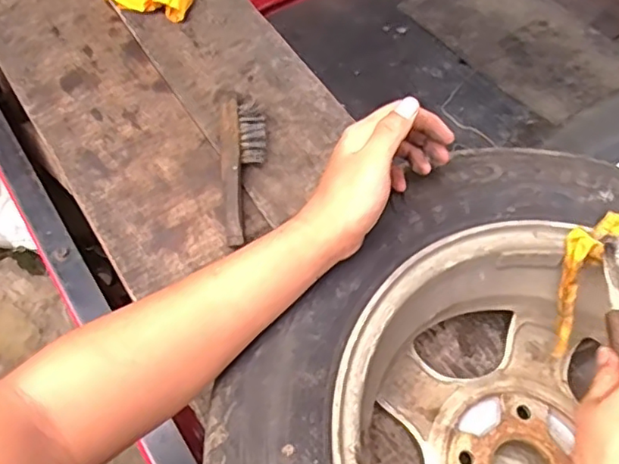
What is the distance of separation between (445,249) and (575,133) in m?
0.39

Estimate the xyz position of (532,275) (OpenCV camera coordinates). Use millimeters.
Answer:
(193, 38, 528)

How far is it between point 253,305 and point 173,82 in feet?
1.43

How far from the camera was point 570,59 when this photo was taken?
4.069 ft

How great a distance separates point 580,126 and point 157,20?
569mm

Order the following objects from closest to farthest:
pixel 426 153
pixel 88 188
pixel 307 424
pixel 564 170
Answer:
1. pixel 307 424
2. pixel 426 153
3. pixel 564 170
4. pixel 88 188

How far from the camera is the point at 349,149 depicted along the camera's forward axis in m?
0.41

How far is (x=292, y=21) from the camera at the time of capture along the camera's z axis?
4.078 ft

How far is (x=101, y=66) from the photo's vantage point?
72.4cm

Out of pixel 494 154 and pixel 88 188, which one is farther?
pixel 88 188

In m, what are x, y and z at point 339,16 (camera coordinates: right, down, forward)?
(0.062, -0.469, 1.269)

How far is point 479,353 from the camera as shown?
1.980ft

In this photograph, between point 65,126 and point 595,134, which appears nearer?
point 65,126

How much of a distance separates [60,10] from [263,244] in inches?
21.57

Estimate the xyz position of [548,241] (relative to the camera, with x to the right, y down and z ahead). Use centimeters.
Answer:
(19.8, 0.8, 50.6)

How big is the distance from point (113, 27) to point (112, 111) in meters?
0.14

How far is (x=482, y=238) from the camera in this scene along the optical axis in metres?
0.50

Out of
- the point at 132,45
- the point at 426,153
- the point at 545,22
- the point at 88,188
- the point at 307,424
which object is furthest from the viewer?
the point at 545,22

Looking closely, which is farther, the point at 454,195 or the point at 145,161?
the point at 145,161

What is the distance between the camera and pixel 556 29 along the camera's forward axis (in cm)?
127.1

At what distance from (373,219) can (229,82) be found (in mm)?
404

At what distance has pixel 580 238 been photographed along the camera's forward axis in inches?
19.31

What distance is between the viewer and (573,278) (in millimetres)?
503
